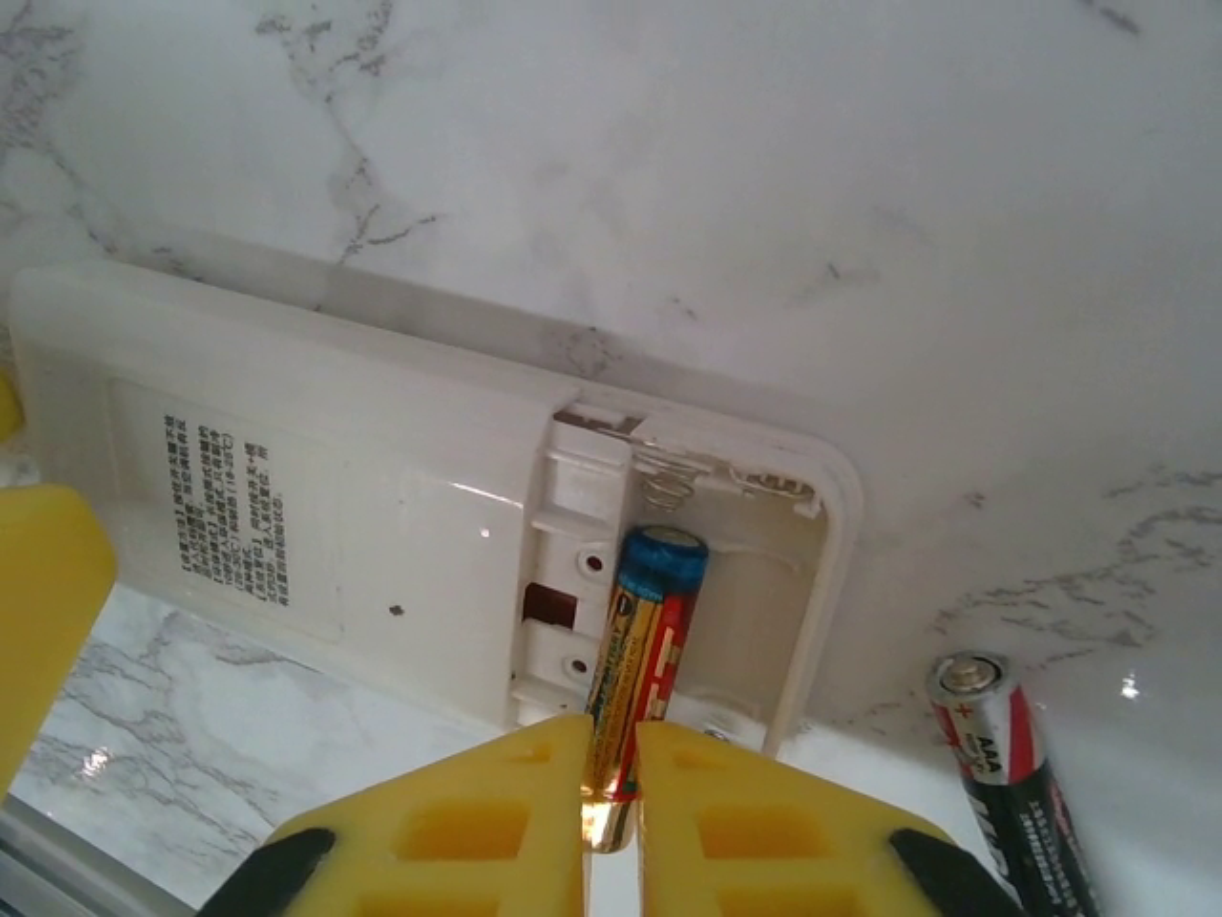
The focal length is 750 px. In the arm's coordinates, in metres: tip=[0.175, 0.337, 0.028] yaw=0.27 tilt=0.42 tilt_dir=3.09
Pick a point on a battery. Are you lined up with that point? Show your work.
Battery: at (646, 640)
Spot straight below the gripper: (664, 679)
Offset right in the picture ~ 0.003 m
Offset up in the picture ~ 0.015 m
Picture right, in the arm's axes = (cos(yaw), sin(yaw)) = (cos(0.27), sin(0.27)) = (0.964, 0.267)
Picture up, in the arm's axes = (-sin(yaw), cos(yaw)) = (-0.267, 0.964)
Move = offset right * picture right + offset up * picture up = 0.003 * (0.964, 0.267) + 0.015 * (-0.267, 0.964) = (-0.001, 0.015) m
Goal = tip + move = (0.175, 0.337) + (-0.001, 0.015) = (0.174, 0.352) m
Distance to move = sqrt((-0.001)**2 + 0.015**2) = 0.015 m
Lined up (within 0.02 m)? 0.015 < 0.02, so yes
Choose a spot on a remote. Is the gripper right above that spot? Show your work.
Remote: at (325, 478)
Spot straight below the gripper: (664, 679)
Offset right in the picture ~ -0.040 m
Offset up in the picture ~ 0.031 m
Picture right, in the arm's axes = (cos(yaw), sin(yaw)) = (cos(0.27), sin(0.27)) = (0.964, 0.267)
Picture up, in the arm's axes = (-sin(yaw), cos(yaw)) = (-0.267, 0.964)
Move = offset right * picture right + offset up * picture up = -0.040 * (0.964, 0.267) + 0.031 * (-0.267, 0.964) = (-0.047, 0.019) m
Goal = tip + move = (0.175, 0.337) + (-0.047, 0.019) = (0.128, 0.356) m
Distance to move = sqrt((-0.047)**2 + 0.019**2) = 0.051 m
Lined up (within 0.02 m)? 0.051 >= 0.02, so no
